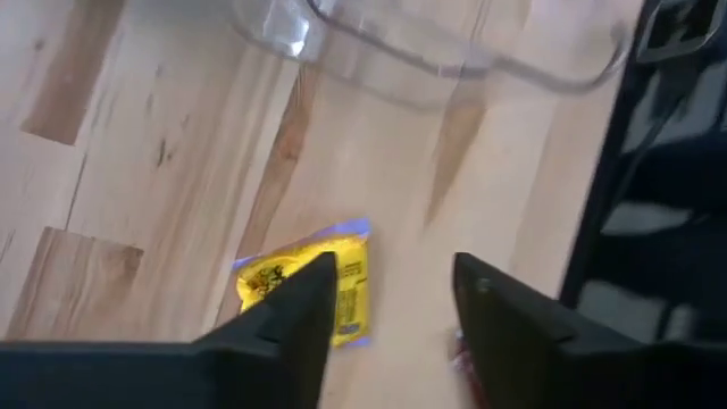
Operator: Does the camera see the spot at (332, 152) at a greater distance than the spot at (318, 332)?
A. Yes
B. No
Robot: A. Yes
Operator: What's the depth to the spot at (105, 253)?
A. 0.331 m
B. 0.181 m
Robot: B. 0.181 m
Operator: The spot at (665, 220) is it farther from camera than the spot at (332, 184)?
A. No
B. Yes
Robot: B. Yes
Operator: Camera distance of the spot at (376, 311)?
A. 0.463 m
B. 0.114 m
C. 0.230 m
Robot: C. 0.230 m
Operator: Find the depth of the spot at (489, 226).
A. 0.252 m
B. 0.413 m
Robot: A. 0.252 m
Operator: I want to know how far the spot at (332, 184) is from the spot at (665, 220).
A. 0.174 m
B. 0.248 m
C. 0.122 m
Robot: B. 0.248 m
